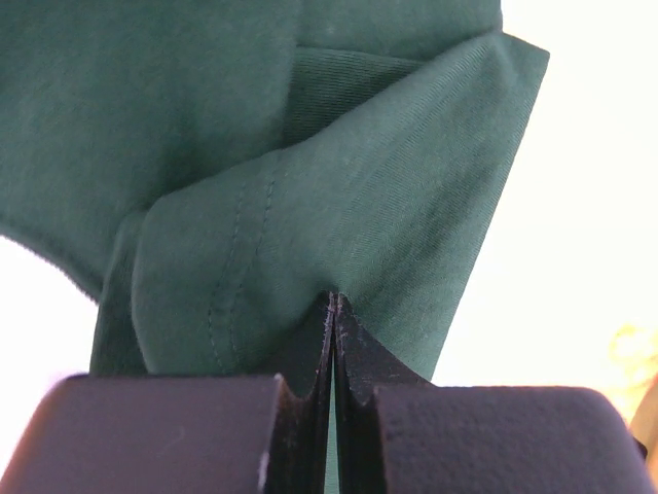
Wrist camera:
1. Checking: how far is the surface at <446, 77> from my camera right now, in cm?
13.2
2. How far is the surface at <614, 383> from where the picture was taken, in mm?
340
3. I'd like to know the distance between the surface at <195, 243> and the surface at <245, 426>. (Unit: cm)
9.3
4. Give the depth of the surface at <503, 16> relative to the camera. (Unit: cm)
15.9
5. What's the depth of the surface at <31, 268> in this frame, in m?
0.103
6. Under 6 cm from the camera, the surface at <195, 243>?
no
